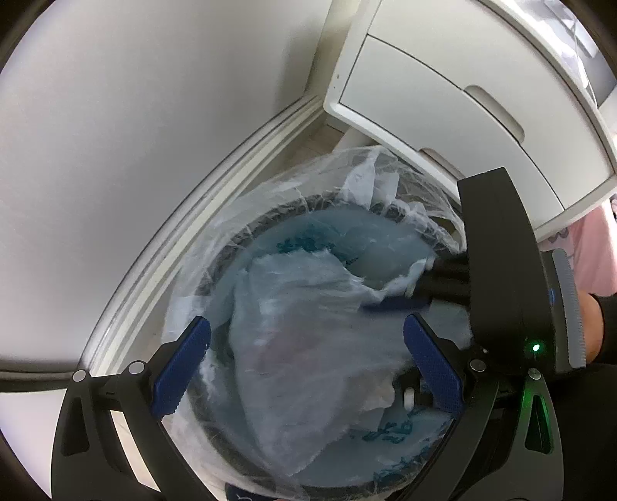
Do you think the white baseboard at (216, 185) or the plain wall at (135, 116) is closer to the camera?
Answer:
plain wall
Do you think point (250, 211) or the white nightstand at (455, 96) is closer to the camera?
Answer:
point (250, 211)
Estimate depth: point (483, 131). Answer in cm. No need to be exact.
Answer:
20
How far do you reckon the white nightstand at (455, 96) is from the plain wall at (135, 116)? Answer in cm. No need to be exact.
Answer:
36
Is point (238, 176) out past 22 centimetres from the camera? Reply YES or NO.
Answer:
YES
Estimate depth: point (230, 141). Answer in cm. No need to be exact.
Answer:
40
